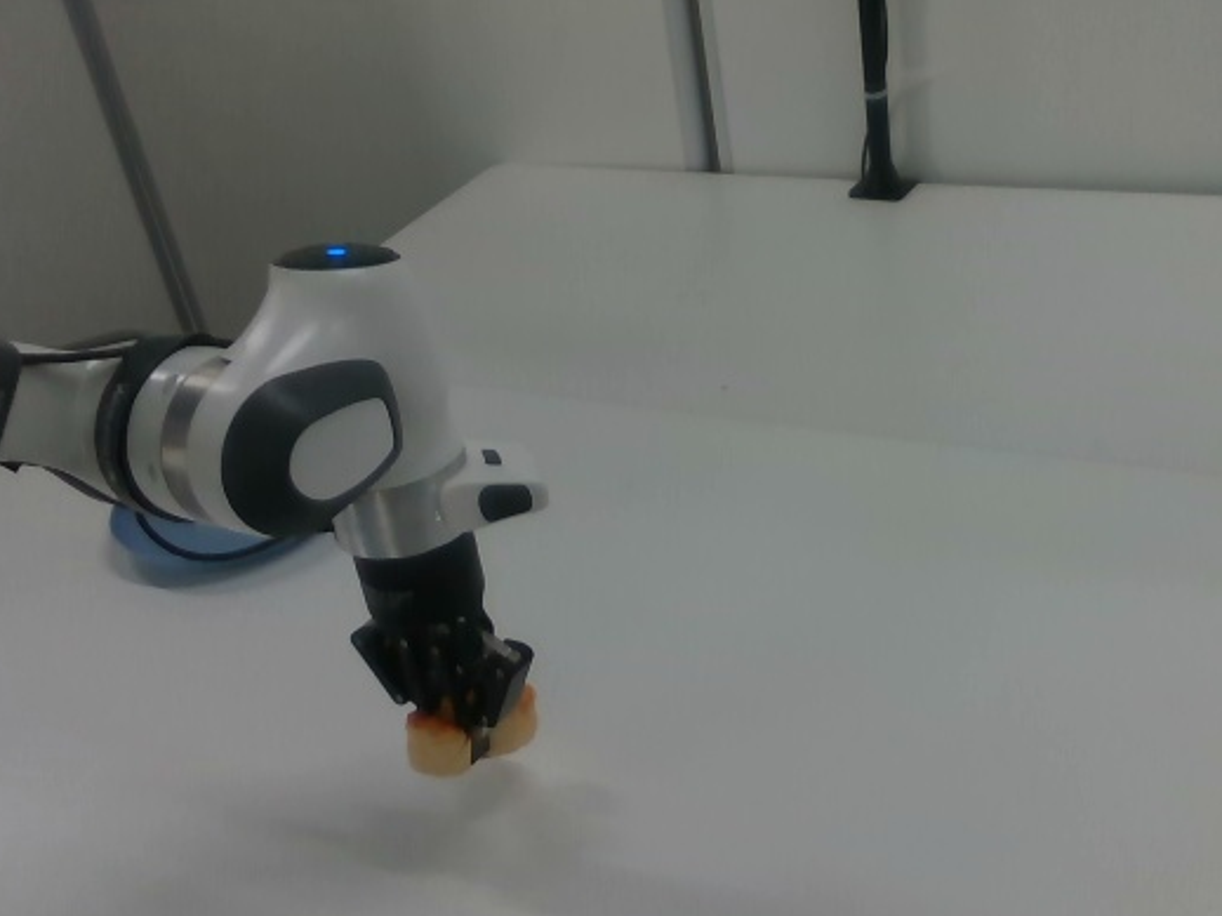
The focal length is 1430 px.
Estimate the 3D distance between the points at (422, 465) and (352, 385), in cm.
8.5
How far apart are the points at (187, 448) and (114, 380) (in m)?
0.074
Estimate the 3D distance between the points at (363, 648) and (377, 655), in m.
0.011
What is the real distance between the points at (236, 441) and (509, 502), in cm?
19.0
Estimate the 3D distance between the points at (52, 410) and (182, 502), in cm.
8.1
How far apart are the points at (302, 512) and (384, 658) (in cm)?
22.7
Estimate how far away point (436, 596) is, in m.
0.873
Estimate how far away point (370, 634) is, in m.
0.948
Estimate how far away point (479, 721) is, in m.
0.944
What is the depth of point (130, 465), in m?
0.756
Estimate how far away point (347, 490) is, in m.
0.761
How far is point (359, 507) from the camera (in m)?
0.832
